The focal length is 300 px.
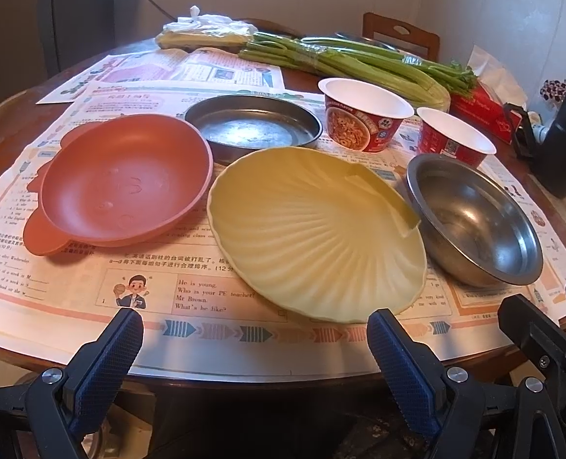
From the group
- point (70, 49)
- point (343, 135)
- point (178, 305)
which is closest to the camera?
point (178, 305)

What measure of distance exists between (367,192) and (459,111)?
0.484 metres

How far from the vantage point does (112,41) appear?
3.351ft

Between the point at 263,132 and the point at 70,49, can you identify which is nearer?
the point at 263,132

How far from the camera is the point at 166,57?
460 mm

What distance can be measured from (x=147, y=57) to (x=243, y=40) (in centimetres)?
19.7

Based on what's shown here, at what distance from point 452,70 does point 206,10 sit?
1.182 meters

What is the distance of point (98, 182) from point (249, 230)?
0.128 m

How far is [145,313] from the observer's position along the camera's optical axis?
14.7 centimetres

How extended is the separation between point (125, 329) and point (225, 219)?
105 millimetres

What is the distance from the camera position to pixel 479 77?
0.478m

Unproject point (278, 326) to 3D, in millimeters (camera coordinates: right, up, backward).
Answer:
(-2, -53, -159)

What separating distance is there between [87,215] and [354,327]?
18.9cm

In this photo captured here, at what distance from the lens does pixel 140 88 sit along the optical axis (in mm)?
350

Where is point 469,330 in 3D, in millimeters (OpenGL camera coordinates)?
(133, -70, -174)

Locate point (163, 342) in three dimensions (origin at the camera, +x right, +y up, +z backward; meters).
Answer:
(-0.060, -0.058, -0.139)

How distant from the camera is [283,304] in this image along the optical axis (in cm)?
14.7

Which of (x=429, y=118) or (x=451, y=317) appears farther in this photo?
(x=429, y=118)

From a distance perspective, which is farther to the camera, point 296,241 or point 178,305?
point 296,241

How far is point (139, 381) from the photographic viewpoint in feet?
0.401

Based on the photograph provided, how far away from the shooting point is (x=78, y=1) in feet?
2.078

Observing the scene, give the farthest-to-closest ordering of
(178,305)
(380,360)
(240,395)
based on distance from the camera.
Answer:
(178,305) → (240,395) → (380,360)

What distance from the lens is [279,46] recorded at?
493 millimetres
